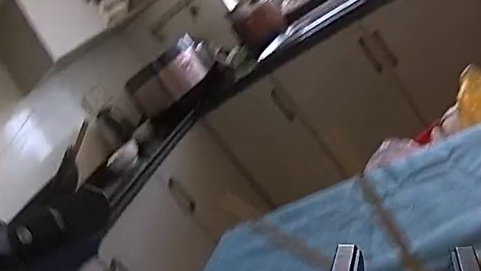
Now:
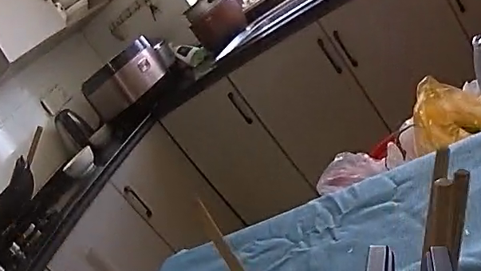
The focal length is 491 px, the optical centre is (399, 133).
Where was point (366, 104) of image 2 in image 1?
[405, 101]
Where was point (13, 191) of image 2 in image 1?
[58, 182]
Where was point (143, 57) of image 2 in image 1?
[186, 56]
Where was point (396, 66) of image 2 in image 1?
[434, 65]
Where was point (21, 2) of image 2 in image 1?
[66, 2]
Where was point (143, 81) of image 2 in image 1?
[186, 80]
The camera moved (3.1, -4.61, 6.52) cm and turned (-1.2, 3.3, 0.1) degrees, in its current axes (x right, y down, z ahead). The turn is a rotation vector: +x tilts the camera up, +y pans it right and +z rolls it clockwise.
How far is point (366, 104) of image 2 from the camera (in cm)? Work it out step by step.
Match in image 1: (405, 101)
Lens distortion: small
Without the rotation = (405, 101) rotated by (1.2, -3.3, -0.1) degrees = (377, 91)
Disparity in y = 91 - 104 = -13 px
Pixels from centre = 91 - 133 = -42 px
Depth = (focal length * move down - pixels from centre * move ahead) / disparity = (491 * (-4.61) - (-42) * 6.52) / (-13) = (-2263.51 - (-273.84)) / (-13) = -1989.67 / (-13) = 153.1 cm
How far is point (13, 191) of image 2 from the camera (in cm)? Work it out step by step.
Match in image 1: (58, 182)
Lens distortion: too large to triangulate
Depth ~ 109.2 cm
